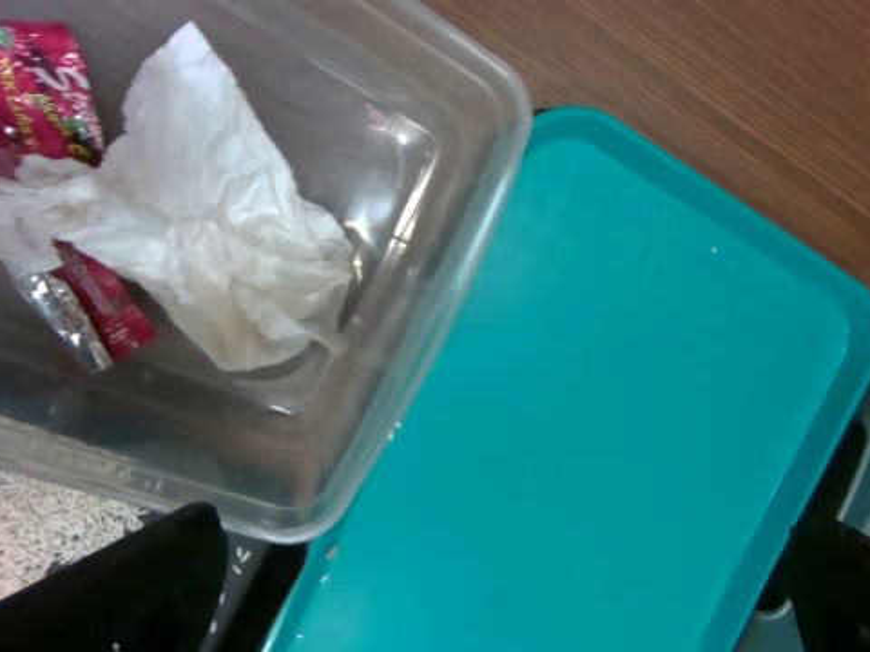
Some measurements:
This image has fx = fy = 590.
Query: up or down in the cam view to aim at the red wrapper near (x=9, y=96)
1: down 2: up
Result: 2
Query: Next target the white tissue: what gripper-frame move gets the fingertips there?
1: right: 12.7cm; up: 0.9cm; forward: 15.9cm 2: left: 12.7cm; up: 0.9cm; forward: 15.9cm
Result: 2
Query: Depth of the red wrapper near (x=9, y=96) from the viewer?
1: 30.9cm 2: 22.1cm
Result: 2
